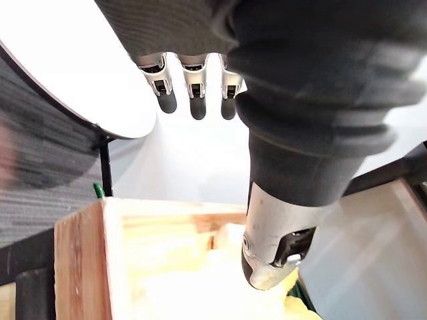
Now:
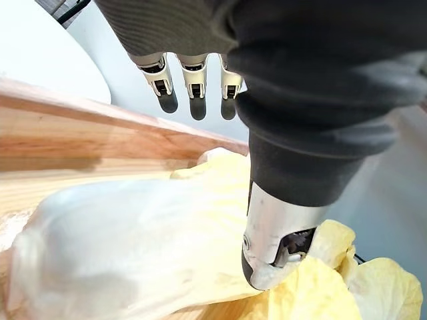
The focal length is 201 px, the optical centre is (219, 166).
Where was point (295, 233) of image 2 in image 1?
on the gripper
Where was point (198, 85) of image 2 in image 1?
on the gripper
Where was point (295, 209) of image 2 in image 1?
on the gripper
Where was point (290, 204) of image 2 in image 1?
on the gripper
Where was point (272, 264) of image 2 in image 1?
on the gripper
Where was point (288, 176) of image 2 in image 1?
on the gripper
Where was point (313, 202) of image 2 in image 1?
on the gripper
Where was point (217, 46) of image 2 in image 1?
on the gripper
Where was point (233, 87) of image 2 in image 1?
on the gripper
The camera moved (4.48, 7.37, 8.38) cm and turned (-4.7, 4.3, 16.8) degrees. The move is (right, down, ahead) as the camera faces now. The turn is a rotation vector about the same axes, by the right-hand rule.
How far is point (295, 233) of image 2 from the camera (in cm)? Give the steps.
In image 1: it moves with the camera, so can't triangulate
Depth ≈ 7.5 cm
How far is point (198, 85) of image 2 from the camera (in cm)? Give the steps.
In image 1: it moves with the camera, so can't triangulate
Depth ≈ 16.3 cm
